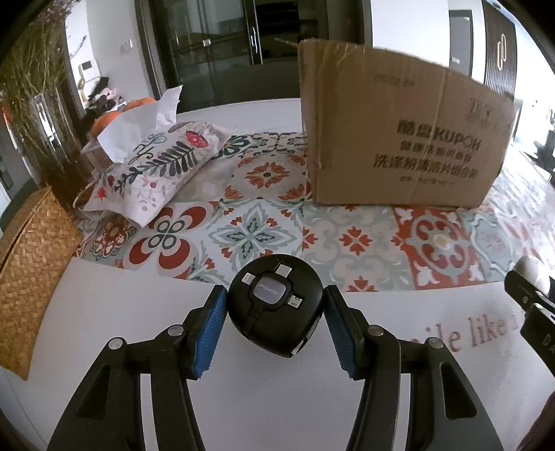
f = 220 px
Prompt: Where in the image can you see the table?
Response: (277, 400)

Prompt: Find the distance between pixel (404, 105) and the camera.
Response: 12.4 cm

Prompt: Find a cardboard box. Give the pixel, then the depth in centimeters.
Response: (393, 137), 14.6 cm

